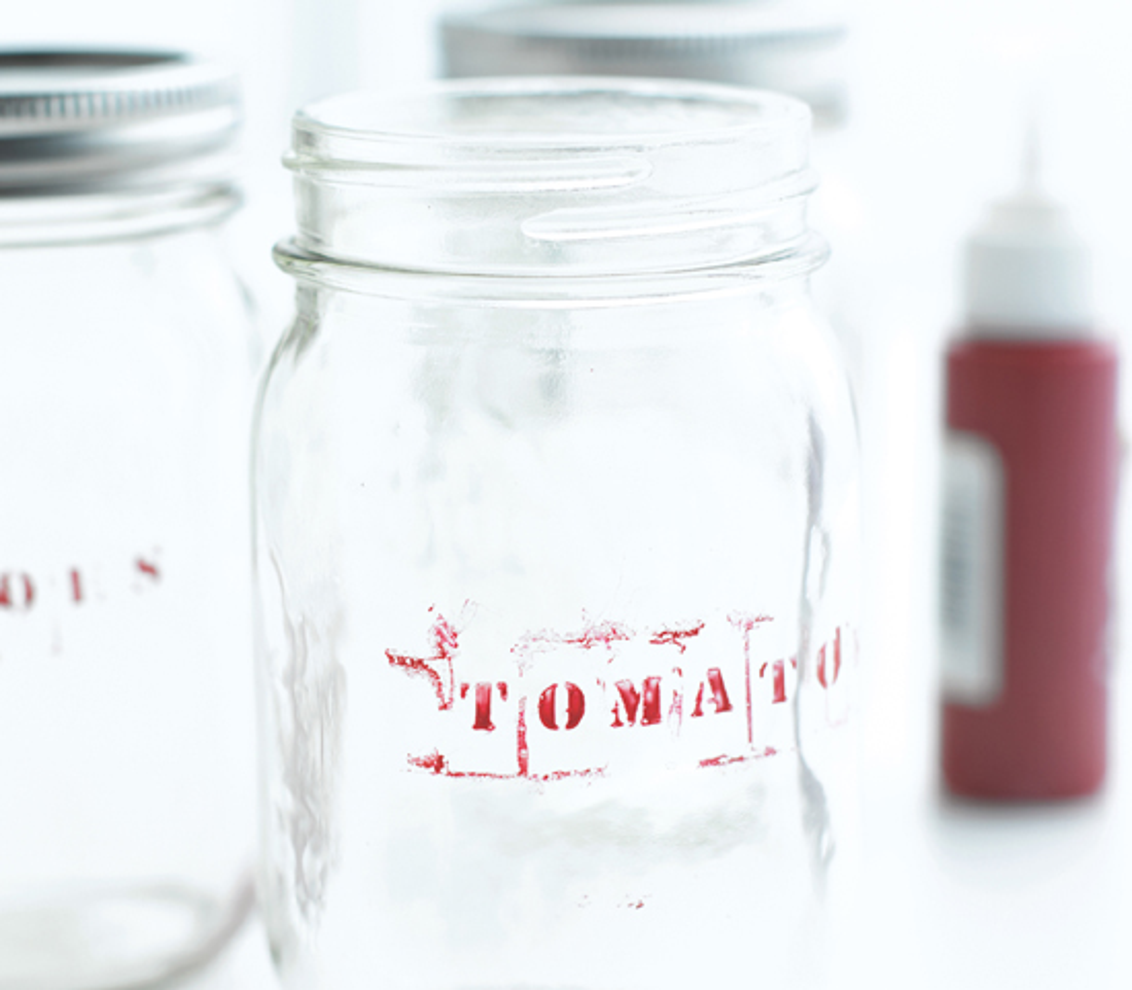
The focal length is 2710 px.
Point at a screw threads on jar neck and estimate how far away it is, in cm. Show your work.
Pixel: (554, 178)
Opposite edges: (295, 182), (809, 173)
Size in the image = √((809 − 295)² + (182 − 173)²) = 514 px
True size ≈ 6.8 cm
Depth = focal length × true size ÷ size in the image = 2710 × 6.8 ÷ 514 = 35.9 cm
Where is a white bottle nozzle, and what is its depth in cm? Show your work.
Pixel: (1028, 262)
Opposite edges: (1030, 336), (1032, 116)
Size in the image = √((1032 − 1030)² + (336 − 116)²) = 220 px
True size ≈ 4.0 cm
Depth = focal length × true size ÷ size in the image = 2710 × 4.0 ÷ 220 = 49.3 cm
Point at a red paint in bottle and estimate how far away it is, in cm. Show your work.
Pixel: (1030, 517)
Opposite edges: (1026, 797), (1034, 192)
Size in the image = √((1034 − 1026)² + (797 − 192)²) = 605 px
True size ≈ 11.1 cm
Depth = focal length × true size ÷ size in the image = 2710 × 11.1 ÷ 605 = 49.7 cm
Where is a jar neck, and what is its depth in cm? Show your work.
Pixel: (554, 289)
Opposite edges: (299, 285), (805, 280)
Size in the image = √((805 − 299)² + (285 − 280)²) = 506 px
True size ≈ 6.7 cm
Depth = focal length × true size ÷ size in the image = 2710 × 6.7 ÷ 506 = 35.9 cm
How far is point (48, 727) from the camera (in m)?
0.420
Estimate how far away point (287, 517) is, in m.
0.378
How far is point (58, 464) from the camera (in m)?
0.418
